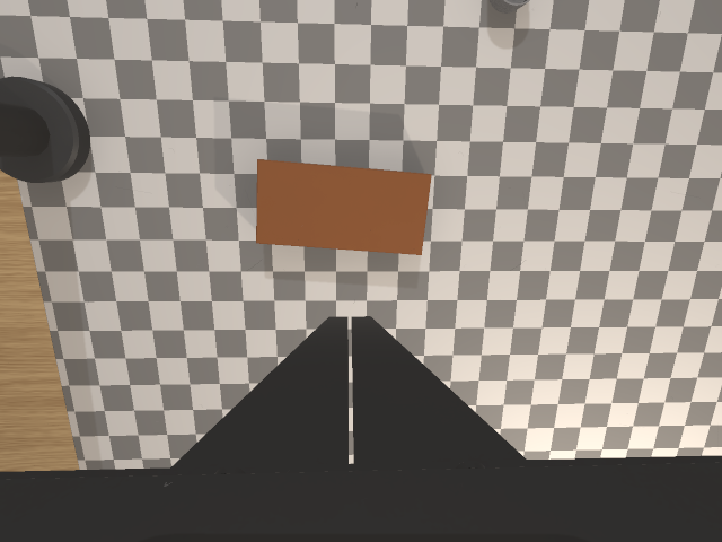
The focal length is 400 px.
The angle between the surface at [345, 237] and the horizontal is 0°.
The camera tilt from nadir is 16°.
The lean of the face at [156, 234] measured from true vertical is 90°.
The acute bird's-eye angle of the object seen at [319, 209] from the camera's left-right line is 5°.
